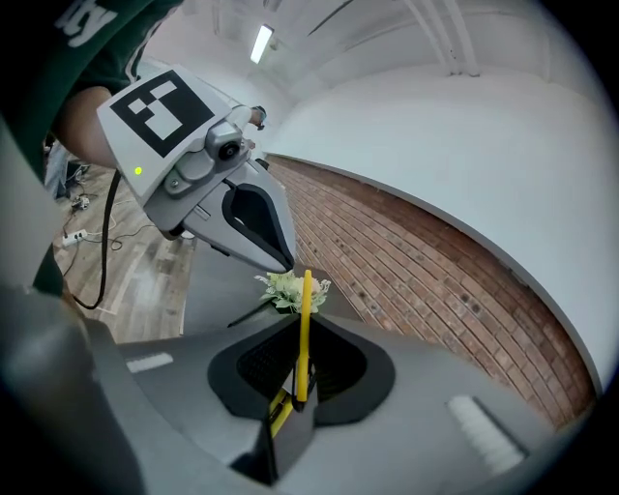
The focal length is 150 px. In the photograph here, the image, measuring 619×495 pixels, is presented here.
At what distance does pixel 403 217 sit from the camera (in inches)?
30.41

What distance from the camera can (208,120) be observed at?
8.1 centimetres

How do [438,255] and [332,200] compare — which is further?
[332,200]

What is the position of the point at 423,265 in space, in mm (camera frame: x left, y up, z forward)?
(-581, -112, 626)

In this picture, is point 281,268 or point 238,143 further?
point 281,268

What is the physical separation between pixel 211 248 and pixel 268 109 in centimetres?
446.9

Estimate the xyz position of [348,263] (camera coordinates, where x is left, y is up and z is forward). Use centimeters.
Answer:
(-27.2, -13.6, 95.6)

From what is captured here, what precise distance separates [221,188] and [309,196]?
1503 millimetres

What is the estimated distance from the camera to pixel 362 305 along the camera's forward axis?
78.7cm

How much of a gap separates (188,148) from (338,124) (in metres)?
1.856

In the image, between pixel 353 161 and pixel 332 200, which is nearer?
pixel 353 161

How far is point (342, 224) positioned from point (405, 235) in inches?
18.50

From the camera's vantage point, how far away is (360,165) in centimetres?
96.7

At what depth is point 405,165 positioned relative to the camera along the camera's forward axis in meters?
0.706

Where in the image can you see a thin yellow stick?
[305, 324]

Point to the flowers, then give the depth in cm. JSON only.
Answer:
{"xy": [291, 288], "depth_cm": 38.8}

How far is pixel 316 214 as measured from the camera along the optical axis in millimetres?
1355

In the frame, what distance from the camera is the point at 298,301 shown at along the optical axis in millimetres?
380

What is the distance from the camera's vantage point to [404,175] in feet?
2.294
